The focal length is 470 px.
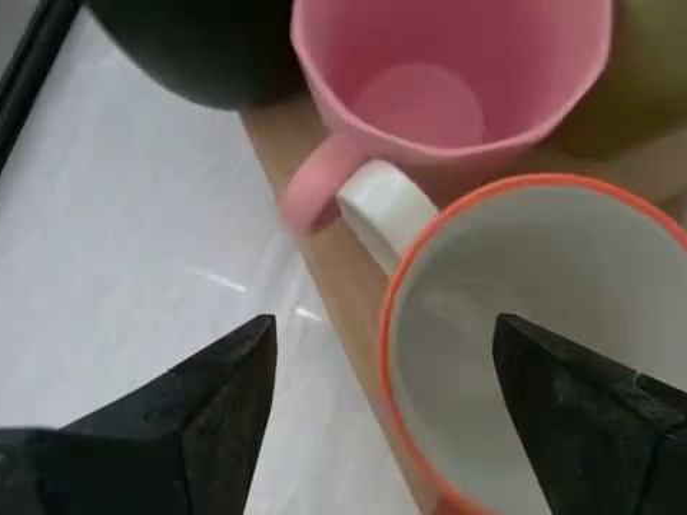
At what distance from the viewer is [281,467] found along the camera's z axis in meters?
0.349

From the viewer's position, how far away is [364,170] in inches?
5.07

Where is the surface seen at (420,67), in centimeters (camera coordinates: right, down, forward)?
(2.8, -7.0, 17.1)

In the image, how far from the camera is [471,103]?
0.181 metres

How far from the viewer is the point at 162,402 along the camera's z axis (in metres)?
0.065

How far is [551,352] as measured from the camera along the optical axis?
83 mm

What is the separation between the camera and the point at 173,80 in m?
0.182

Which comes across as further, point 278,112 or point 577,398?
point 278,112

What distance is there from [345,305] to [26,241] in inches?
12.17

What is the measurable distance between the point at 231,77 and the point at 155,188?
23.6 centimetres

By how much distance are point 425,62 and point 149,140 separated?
289 mm

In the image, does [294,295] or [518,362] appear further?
[294,295]

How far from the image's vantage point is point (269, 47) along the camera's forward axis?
0.155m

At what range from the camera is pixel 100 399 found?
359mm

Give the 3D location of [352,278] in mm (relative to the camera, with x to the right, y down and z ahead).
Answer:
(4, 10, 213)

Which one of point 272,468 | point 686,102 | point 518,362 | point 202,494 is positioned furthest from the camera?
point 272,468

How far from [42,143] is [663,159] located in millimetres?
441

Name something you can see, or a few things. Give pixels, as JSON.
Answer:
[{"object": "orange-rimmed mug", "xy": [574, 272]}]
